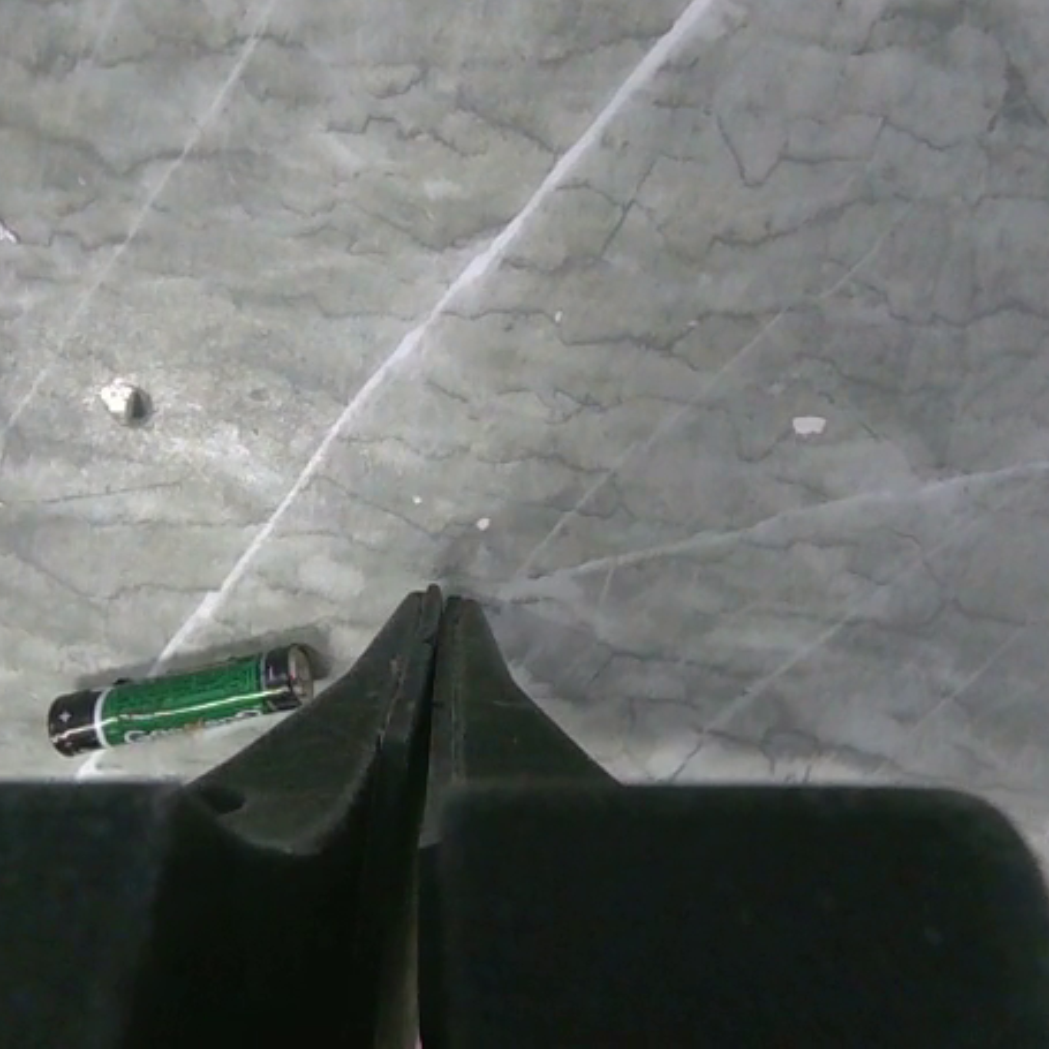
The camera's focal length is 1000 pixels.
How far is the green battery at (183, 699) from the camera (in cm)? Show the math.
Physical size ≈ 4.4 cm
Edges: (49, 728), (311, 673)
Size in pixels = sqrt((311 - 49)^2 + (728 - 673)^2) = 268 px
Depth = focal length * physical size / size in pixels = 1000 * 4.4 / 268 = 16.4 cm
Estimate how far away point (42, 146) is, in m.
0.14
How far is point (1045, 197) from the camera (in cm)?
12.5
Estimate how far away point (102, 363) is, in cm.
14.5
